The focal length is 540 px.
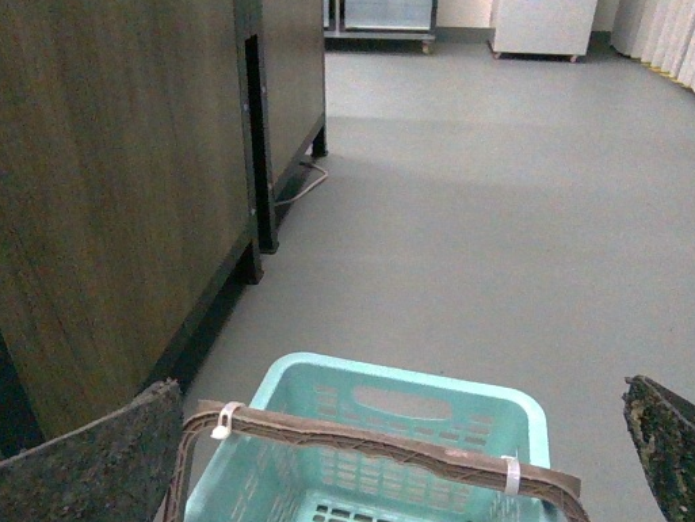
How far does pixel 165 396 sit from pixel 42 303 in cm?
44.2

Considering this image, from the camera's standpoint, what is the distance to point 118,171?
57.8 cm

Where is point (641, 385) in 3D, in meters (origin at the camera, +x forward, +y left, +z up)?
(0.095, -0.052, -0.022)

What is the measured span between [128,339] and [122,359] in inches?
0.93

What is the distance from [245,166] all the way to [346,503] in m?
0.642

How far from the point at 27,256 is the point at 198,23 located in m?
0.463

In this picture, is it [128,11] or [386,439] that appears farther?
[128,11]

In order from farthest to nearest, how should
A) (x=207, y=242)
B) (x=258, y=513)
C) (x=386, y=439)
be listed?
(x=207, y=242) → (x=258, y=513) → (x=386, y=439)

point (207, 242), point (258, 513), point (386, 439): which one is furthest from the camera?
point (207, 242)

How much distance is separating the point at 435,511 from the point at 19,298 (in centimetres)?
48.4

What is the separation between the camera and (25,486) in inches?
2.51

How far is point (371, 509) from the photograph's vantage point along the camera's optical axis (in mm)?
625

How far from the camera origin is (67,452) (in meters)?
0.072

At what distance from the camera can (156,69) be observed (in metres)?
0.650

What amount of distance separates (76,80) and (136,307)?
25.6 cm

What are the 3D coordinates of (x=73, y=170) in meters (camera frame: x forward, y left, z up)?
(0.501, 0.254, 0.084)

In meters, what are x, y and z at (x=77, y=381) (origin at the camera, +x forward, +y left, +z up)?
(0.519, 0.263, -0.118)

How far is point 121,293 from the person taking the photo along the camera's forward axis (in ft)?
1.946

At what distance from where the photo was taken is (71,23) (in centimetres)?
48.8

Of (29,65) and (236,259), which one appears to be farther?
(236,259)

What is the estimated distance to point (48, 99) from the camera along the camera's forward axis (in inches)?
18.15

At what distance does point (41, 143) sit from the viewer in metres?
0.455

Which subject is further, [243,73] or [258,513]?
[243,73]
